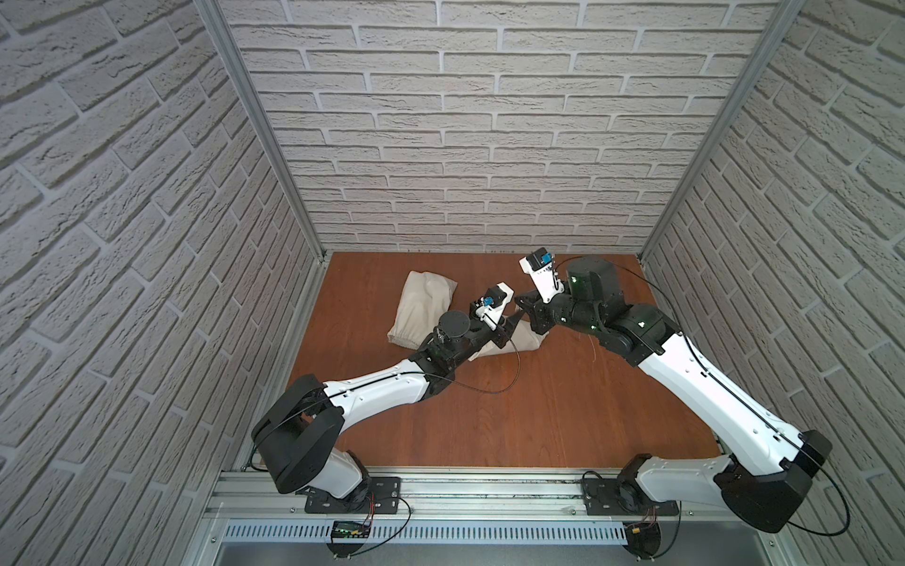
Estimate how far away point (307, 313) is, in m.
1.087
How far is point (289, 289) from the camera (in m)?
1.073
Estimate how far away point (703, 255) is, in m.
0.969
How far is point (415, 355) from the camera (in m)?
0.630
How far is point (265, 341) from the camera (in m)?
0.940
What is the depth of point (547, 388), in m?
0.918
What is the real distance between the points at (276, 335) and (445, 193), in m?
0.663
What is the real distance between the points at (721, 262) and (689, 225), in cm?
18.1
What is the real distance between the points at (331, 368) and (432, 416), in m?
0.316
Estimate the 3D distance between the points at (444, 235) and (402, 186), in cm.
23.1
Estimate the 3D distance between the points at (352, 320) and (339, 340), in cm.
7.3
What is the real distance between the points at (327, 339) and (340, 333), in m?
0.037
